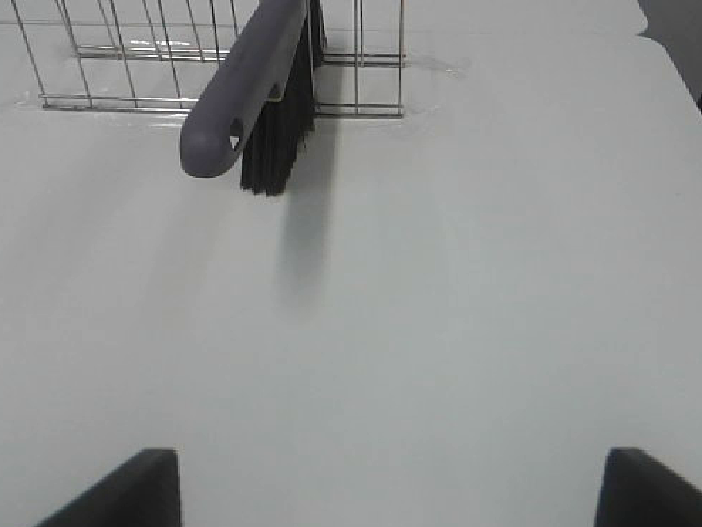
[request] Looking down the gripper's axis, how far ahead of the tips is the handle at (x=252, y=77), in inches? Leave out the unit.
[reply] 12.9
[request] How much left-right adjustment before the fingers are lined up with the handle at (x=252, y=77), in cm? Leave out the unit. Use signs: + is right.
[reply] -7.1
